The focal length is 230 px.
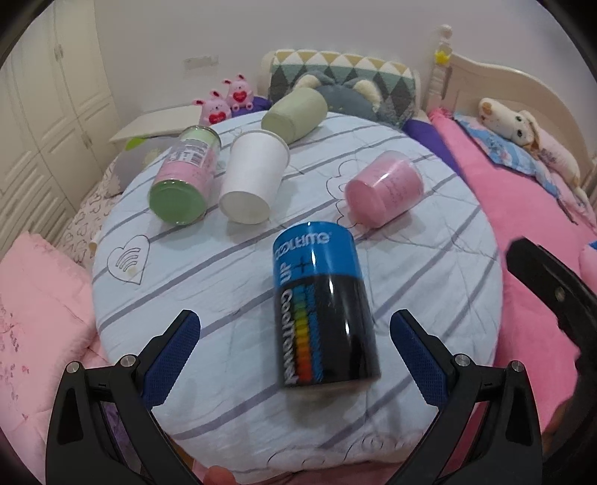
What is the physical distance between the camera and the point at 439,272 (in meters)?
0.20

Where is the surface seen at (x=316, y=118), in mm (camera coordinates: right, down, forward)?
(38, -210, 337)

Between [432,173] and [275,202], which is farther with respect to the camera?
[432,173]

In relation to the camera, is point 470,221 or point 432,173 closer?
point 470,221

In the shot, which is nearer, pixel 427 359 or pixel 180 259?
pixel 427 359

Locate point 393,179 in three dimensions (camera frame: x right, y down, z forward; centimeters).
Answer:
(9.7, -6.4, 20.1)

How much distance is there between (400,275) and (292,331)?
4.99 inches

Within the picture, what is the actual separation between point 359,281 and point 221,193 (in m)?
0.15

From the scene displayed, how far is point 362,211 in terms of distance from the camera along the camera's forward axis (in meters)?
0.22

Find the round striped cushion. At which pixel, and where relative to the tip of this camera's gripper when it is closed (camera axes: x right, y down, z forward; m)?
(223,283), offset (-0.062, -0.001, 0.065)

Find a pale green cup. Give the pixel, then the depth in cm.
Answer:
[294,113], 30.3 cm

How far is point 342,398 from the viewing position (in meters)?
0.14

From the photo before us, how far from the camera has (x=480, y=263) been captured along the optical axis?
0.654 ft

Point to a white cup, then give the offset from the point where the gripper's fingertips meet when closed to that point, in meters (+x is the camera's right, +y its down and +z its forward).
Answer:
[253, 179], offset (-0.037, -0.097, 0.078)

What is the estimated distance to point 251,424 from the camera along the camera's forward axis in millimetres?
125

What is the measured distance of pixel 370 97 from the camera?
29.35 inches

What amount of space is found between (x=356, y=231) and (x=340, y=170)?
0.11 metres

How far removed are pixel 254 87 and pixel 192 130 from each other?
1.07m

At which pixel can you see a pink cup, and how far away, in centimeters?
(384, 194), 19.7 centimeters

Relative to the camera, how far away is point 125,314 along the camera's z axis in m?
0.17

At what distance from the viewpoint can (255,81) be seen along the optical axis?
104.2 cm

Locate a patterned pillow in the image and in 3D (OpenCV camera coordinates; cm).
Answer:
(341, 78), at (20.9, -71.9, 78.5)
